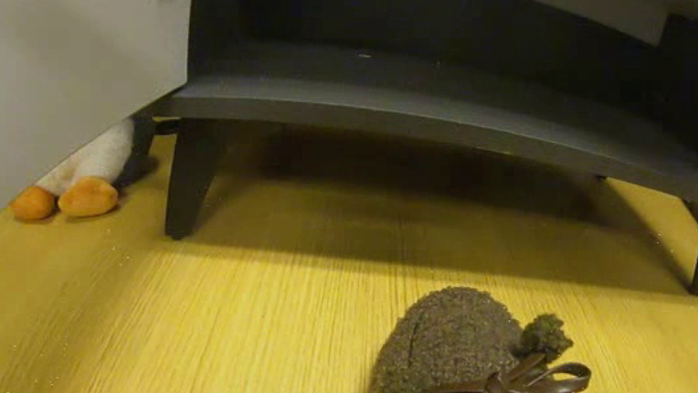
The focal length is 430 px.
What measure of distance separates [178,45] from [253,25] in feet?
0.872

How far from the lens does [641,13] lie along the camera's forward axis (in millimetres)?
391

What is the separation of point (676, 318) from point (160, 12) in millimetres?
438

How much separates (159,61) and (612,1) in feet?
1.608

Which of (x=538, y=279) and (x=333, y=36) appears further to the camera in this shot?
(x=333, y=36)

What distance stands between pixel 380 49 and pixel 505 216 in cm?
24.5

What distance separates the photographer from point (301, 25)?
1.500ft

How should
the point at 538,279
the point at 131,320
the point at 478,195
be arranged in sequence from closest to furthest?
the point at 131,320
the point at 538,279
the point at 478,195

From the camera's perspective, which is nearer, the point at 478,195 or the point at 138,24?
the point at 138,24

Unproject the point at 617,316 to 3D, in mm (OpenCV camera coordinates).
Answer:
(206, 94, 264)

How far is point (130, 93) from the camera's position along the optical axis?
0.181 meters

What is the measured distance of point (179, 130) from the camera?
269 mm

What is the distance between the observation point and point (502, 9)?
0.425m

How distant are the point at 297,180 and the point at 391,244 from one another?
0.120m

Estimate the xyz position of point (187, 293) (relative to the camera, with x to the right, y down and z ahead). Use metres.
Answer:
(-0.103, 0.064, 0.247)

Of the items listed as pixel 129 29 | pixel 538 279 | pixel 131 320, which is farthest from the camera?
pixel 538 279

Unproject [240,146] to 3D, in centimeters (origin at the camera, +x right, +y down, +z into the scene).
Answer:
(-11.5, -6.4, 44.1)

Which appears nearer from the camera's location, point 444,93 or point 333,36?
point 444,93

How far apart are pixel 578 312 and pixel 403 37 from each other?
37.6 cm

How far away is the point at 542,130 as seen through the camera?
0.260 m

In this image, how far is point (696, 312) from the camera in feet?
0.905

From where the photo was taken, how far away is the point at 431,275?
0.934 feet

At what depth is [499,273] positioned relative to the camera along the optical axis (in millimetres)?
296
